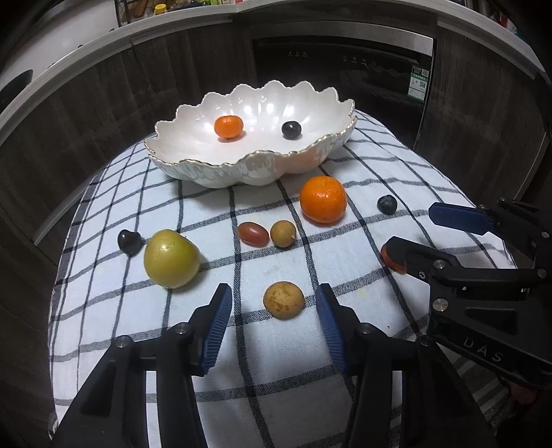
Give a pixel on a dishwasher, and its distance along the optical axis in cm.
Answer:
(345,69), 41.8 cm

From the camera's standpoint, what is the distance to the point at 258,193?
0.766ft

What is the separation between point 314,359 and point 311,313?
0.04m

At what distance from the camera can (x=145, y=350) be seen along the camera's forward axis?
0.221 feet

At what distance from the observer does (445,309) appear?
2.39 inches

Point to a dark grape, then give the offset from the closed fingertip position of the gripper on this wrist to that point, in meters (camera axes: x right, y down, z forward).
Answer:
(291, 130), offset (0.026, -0.186, 0.147)

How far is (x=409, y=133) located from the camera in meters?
0.42

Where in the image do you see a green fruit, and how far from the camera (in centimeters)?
(171, 258), 14.2 centimeters

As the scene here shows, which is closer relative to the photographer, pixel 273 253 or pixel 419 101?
pixel 273 253

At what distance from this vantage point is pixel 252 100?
337 mm

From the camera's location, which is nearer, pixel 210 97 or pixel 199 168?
pixel 199 168

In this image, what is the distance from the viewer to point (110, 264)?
187mm

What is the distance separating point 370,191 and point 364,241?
2.80 inches

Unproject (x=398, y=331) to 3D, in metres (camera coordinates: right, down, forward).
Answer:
(0.093, 0.072, 0.125)

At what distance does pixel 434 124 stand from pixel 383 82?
16.3 centimetres

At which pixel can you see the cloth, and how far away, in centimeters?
(241, 361), 12.7 centimeters

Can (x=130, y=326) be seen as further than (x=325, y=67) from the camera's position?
No

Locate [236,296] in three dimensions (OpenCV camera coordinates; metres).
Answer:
(-0.029, 0.049, 0.160)

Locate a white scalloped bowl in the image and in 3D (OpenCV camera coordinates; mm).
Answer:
[193,161], at (-68, -62, 164)

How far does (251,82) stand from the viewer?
0.67 metres

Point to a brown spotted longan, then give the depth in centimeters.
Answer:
(283, 299), 13.4 centimeters

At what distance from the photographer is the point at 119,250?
200 millimetres

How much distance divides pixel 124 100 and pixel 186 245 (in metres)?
0.60
